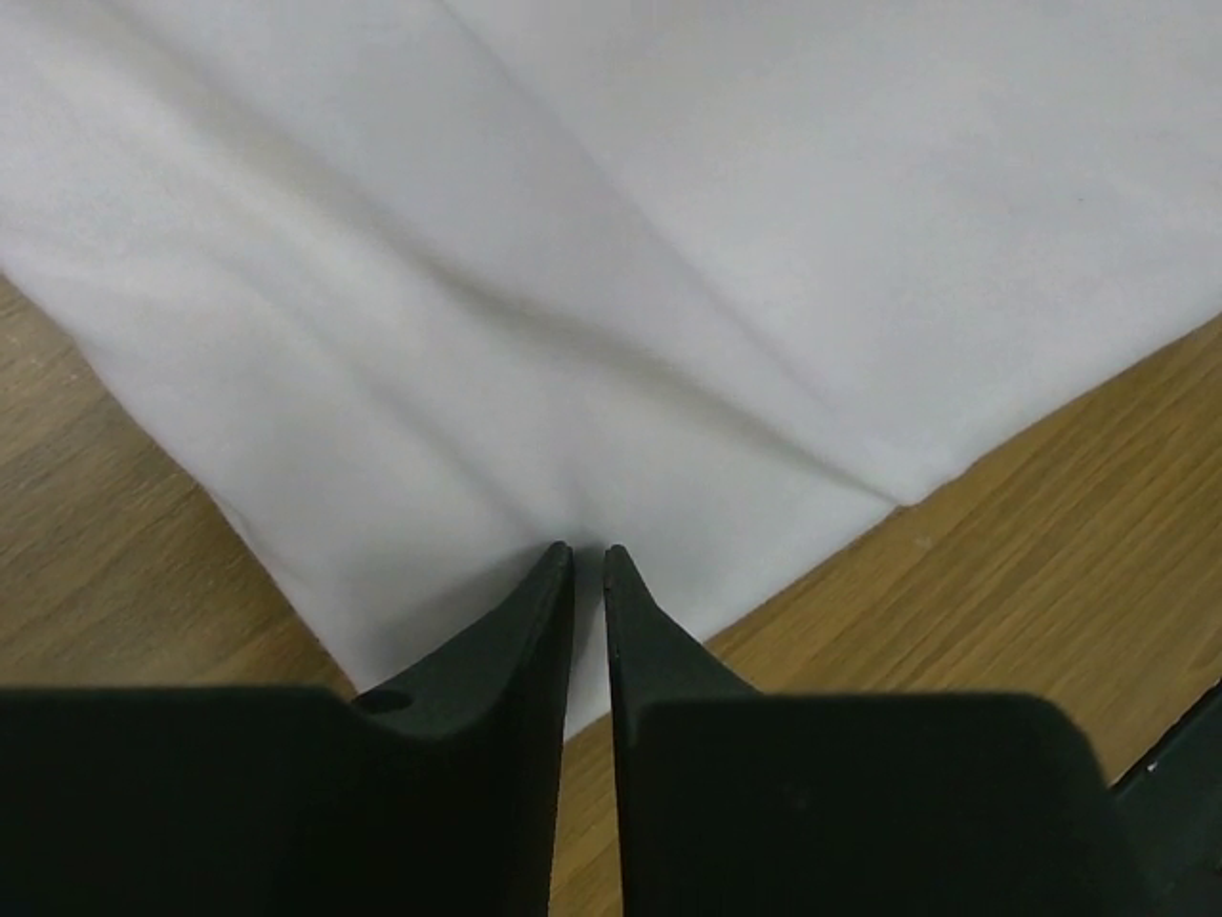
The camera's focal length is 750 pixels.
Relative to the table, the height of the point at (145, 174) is 0 mm.
